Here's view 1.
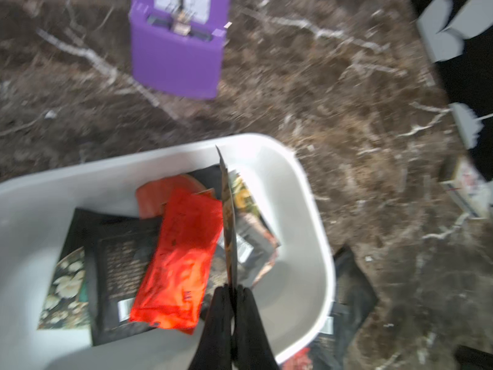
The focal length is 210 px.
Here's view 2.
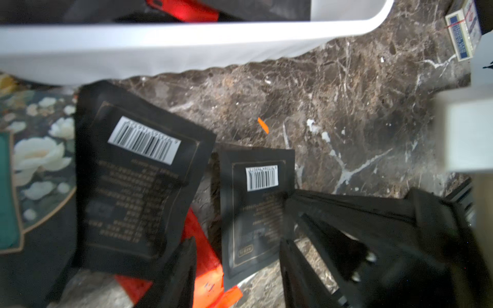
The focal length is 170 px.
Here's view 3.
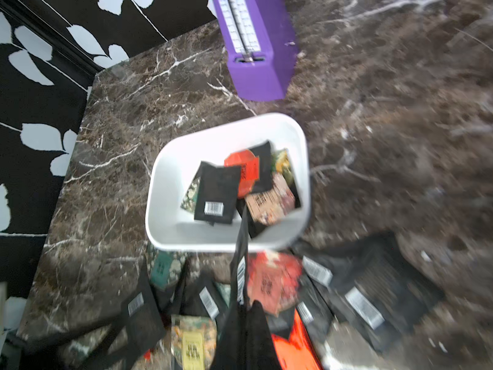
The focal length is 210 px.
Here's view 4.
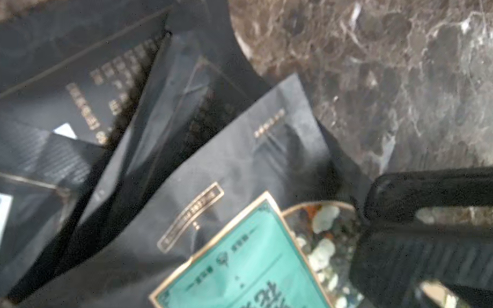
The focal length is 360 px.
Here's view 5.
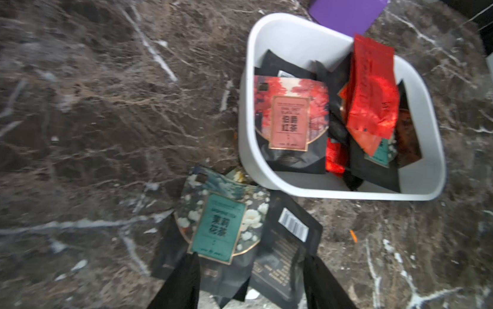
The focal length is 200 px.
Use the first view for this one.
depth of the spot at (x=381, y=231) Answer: 299 mm
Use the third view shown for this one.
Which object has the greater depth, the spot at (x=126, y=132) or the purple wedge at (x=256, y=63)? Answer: the spot at (x=126, y=132)
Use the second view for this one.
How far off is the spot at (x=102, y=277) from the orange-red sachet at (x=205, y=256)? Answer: 60 mm
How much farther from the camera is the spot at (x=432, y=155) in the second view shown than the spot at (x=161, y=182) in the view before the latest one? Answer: 188 mm
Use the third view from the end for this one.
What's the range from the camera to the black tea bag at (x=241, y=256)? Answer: 106 mm
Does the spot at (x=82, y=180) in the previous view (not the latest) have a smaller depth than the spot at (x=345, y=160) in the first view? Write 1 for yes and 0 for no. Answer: 1
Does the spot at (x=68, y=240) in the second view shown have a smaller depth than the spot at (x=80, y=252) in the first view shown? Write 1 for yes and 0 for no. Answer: 1
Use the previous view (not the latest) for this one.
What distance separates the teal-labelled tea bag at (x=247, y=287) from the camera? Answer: 92 mm
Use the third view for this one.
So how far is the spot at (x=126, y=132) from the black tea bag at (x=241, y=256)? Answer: 522 mm
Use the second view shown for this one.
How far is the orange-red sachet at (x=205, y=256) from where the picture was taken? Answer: 112 mm
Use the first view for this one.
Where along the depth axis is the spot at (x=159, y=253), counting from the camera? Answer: 172 mm
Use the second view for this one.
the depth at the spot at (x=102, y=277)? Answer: 102 mm
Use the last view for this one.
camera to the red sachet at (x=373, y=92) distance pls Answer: 201 mm
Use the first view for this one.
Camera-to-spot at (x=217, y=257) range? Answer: 196 mm
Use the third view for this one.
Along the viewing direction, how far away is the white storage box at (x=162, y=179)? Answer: 339 mm
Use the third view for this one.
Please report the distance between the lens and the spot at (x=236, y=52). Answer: 321 mm
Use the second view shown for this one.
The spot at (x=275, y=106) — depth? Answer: 152 mm
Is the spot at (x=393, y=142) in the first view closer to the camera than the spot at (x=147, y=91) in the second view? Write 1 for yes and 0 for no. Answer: 0
